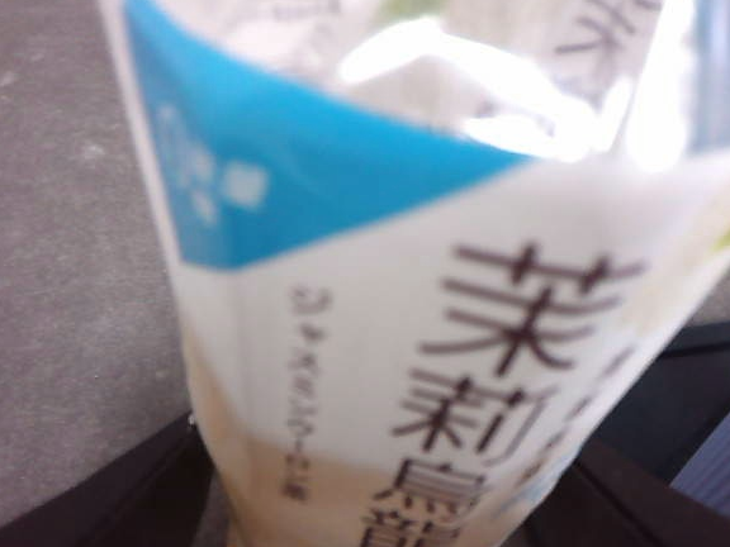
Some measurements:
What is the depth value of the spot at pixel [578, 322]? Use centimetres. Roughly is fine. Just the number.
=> 6
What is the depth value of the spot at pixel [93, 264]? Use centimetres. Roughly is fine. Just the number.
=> 24
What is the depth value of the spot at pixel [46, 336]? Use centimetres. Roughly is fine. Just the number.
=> 22
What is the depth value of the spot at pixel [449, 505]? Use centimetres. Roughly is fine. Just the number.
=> 7
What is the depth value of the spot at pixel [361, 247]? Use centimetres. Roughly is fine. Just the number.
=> 5
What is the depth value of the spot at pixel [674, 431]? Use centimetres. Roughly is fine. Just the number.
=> 22
